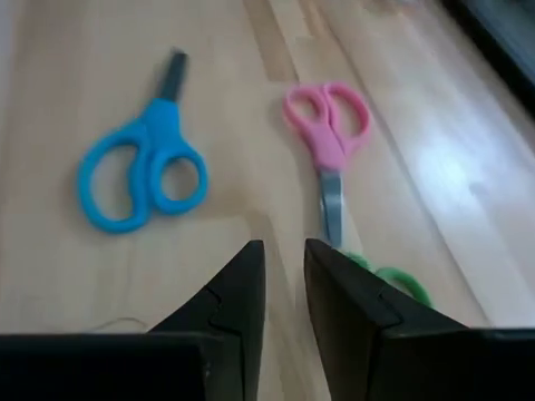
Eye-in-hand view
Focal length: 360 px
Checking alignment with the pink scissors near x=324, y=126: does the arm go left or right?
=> right
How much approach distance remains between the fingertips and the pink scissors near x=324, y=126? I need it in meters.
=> 0.127
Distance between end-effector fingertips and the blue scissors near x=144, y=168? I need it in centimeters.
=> 10.4
